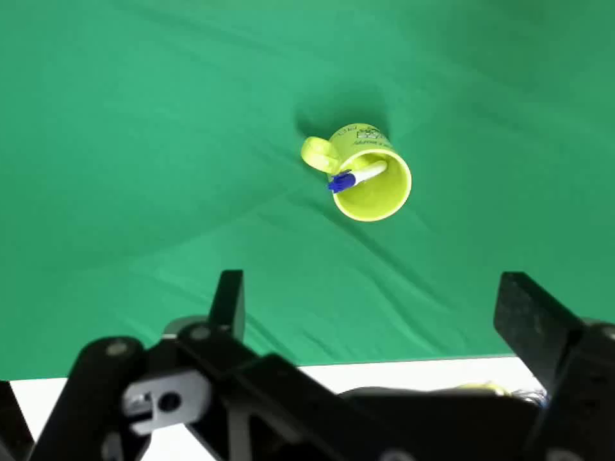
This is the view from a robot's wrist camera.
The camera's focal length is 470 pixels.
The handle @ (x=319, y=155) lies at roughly 516 mm from the camera.
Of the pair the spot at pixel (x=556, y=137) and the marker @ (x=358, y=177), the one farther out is the spot at pixel (x=556, y=137).
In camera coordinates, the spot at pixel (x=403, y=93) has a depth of 569 mm.
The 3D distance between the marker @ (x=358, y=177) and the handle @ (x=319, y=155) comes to 49 mm.
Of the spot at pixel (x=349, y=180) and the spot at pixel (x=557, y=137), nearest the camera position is the spot at pixel (x=349, y=180).
